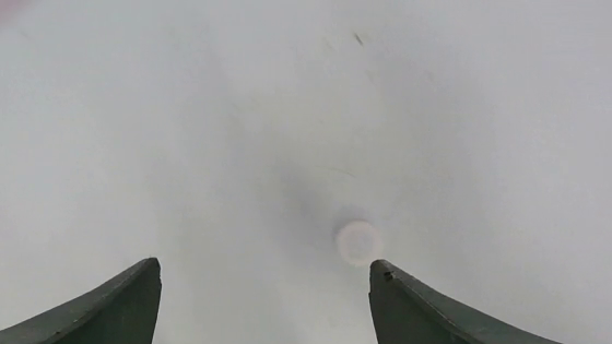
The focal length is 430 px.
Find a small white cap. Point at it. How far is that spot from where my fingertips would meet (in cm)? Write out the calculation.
Where the fingertips would meet: at (263, 269), depth: about 14.9 cm
Small white cap: at (357, 240), depth: about 31.0 cm
Ahead = object depth - fingertip depth = 31.0 - 14.9 = 16.1 cm
Right of the fingertips: about 6.7 cm
Down from the fingertips: about -0.3 cm
Total distance = sqrt(ahead^2 + right^2 + down^2) = sqrt(16.1^2 + 6.7^2 + (-0.3)^2) = 17.4 cm
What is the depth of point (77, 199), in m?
0.38
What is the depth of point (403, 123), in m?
0.31
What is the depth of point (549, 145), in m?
0.28
